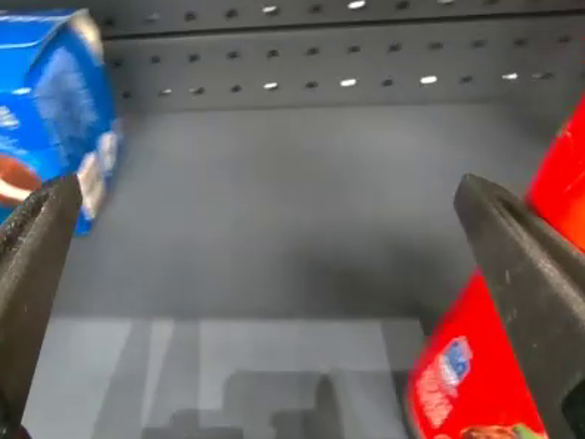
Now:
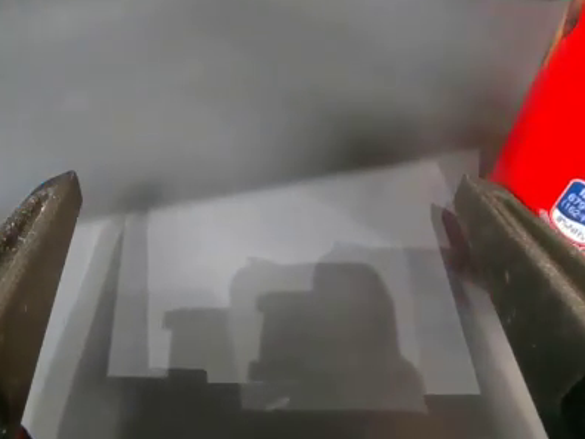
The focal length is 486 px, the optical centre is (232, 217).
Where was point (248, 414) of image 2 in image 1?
out of view
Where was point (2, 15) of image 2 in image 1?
[194, 131]
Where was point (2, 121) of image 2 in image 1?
[204, 222]
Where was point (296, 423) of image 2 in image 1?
out of view
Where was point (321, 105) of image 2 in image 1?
[466, 257]
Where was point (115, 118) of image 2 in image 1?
[299, 238]
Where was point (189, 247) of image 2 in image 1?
[369, 356]
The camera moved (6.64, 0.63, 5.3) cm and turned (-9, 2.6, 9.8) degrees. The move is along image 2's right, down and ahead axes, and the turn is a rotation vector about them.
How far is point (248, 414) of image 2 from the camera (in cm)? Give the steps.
In image 1: out of view, so can't triangulate
Depth ≈ 12.2 cm
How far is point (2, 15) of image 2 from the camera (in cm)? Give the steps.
In image 1: (194, 131)
Lens distortion: small
Without the rotation = (194, 131) rotated by (9, -2.6, -9.8) degrees = (148, 59)
Disparity in x = 148 - 2 = 146 px
Pixels from centre = 148 - 232 = -84 px
Depth = (focal length · move right - pixels from centre · move ahead) / disparity = (486 · 6.64 - (-84) · 5.3) / 146 = (3227.04 - (-445.2)) / 146 = 3672.24 / 146 = 25.2 cm
